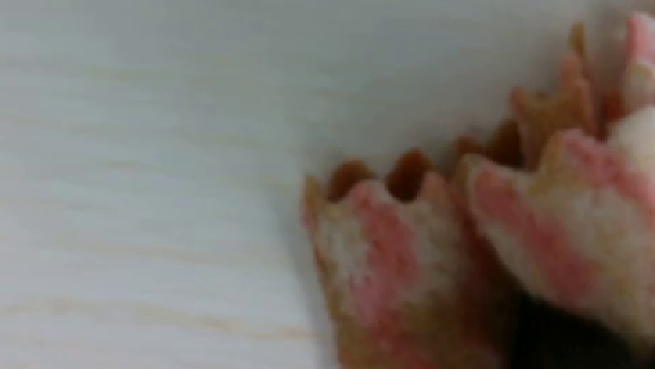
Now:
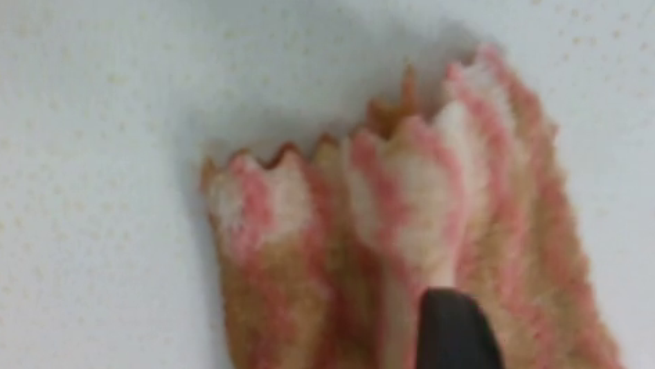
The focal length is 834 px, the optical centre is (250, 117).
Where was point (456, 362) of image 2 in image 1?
on the gripper
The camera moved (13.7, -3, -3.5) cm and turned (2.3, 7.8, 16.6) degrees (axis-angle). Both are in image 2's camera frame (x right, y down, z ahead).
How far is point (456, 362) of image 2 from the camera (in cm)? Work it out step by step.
Match in image 1: it moves with the camera, so can't triangulate
Depth by eye ≈ 9.2 cm
